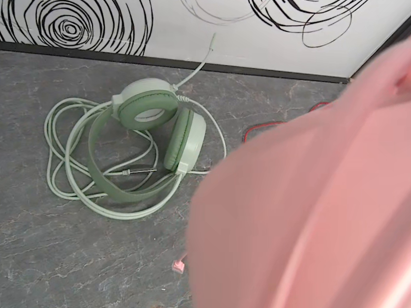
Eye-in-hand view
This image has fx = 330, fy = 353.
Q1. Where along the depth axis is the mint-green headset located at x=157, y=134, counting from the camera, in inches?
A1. 24.0 in

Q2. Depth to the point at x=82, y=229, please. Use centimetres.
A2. 49.0 cm

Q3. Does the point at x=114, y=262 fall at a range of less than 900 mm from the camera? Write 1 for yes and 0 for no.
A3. 1

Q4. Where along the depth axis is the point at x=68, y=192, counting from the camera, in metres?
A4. 0.508 m

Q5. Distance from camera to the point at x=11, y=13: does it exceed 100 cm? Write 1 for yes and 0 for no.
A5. 0

